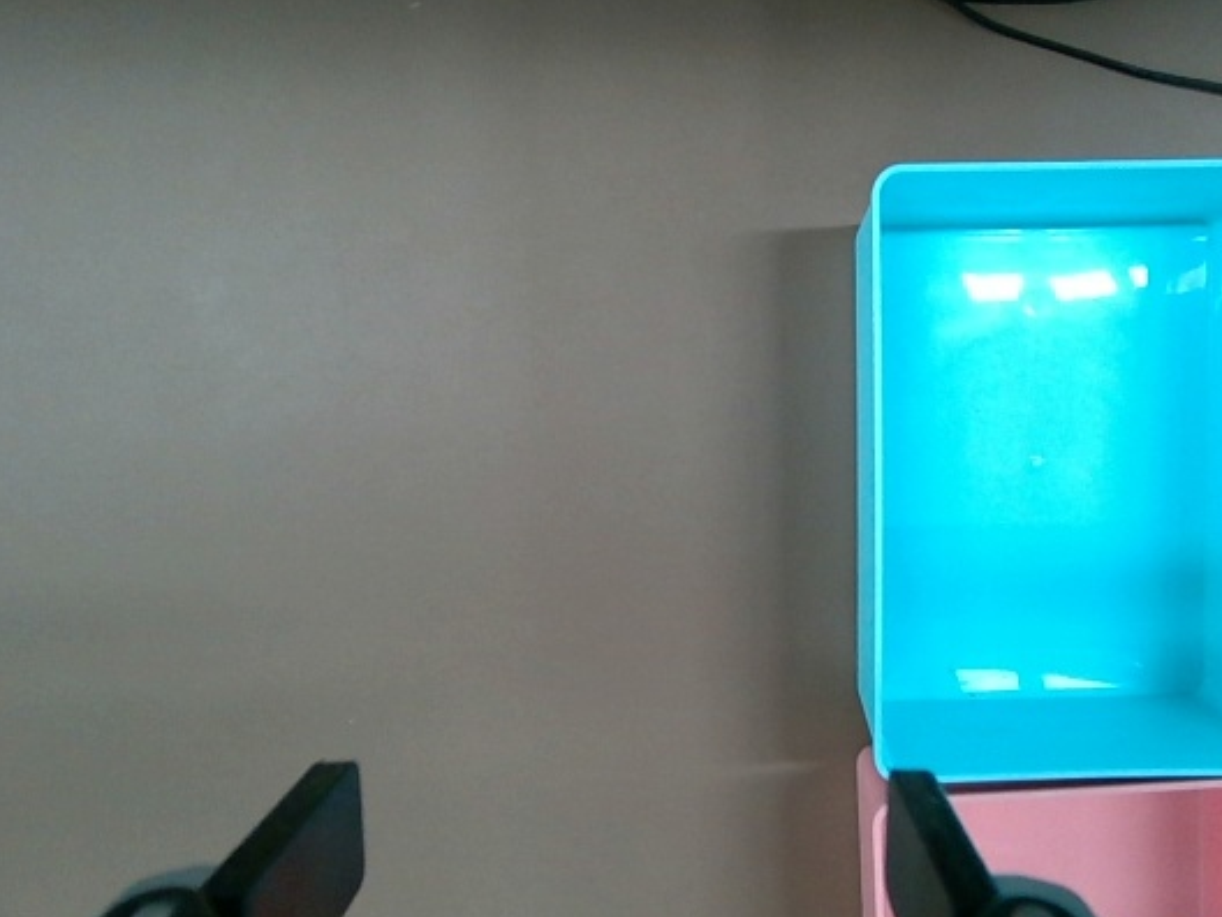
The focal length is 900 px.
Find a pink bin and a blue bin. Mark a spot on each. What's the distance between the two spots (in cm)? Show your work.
Pink bin: pixel (1165, 857), depth ~ 57.1 cm
Blue bin: pixel (1105, 341), depth ~ 55.5 cm
Difference in the image plane ~ 33.3 cm
Depth difference = 57.1 - 55.5 = 1.6 cm
Distance = sqrt(difference in the image plane**2 + depth difference**2) = sqrt(33.3**2 + 1.6**2) = 33.3 cm
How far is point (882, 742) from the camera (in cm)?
49.9
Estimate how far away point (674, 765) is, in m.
0.57
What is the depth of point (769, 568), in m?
0.57
